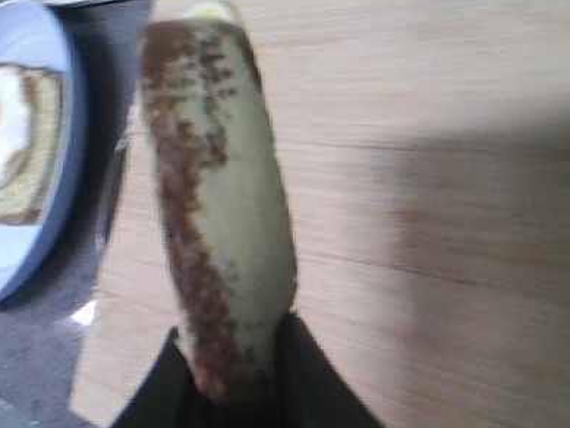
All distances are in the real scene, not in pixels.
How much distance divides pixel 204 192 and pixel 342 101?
0.219m

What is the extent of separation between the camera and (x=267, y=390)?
93 millimetres

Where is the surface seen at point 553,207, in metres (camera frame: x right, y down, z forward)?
(0.084, -0.002, 0.236)

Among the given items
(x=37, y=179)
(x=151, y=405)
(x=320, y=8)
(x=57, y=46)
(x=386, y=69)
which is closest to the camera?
(x=151, y=405)

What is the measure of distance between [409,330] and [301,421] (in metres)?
0.181

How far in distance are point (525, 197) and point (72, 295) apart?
284 millimetres

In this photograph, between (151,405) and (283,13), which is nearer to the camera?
(151,405)

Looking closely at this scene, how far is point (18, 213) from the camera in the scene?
44.4 cm

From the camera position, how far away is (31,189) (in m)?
0.436

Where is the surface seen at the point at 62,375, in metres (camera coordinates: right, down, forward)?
(-0.131, 0.095, 0.421)

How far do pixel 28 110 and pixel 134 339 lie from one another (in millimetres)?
177

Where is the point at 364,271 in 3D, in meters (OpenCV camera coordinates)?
(0.030, 0.022, 0.277)

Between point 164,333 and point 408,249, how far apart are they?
134 millimetres

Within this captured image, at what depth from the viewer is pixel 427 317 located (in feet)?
0.843

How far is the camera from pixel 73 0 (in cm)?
47.0

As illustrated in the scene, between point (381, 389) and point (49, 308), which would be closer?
point (381, 389)

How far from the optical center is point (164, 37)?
9.4 cm

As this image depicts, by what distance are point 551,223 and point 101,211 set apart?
27.0 centimetres

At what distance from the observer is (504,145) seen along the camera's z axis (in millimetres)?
251

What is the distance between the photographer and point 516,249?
0.241 meters

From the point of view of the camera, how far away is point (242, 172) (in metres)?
0.090

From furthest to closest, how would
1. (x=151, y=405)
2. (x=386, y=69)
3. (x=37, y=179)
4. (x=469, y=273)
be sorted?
(x=37, y=179) > (x=386, y=69) > (x=469, y=273) > (x=151, y=405)

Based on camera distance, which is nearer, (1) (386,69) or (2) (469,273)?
(2) (469,273)
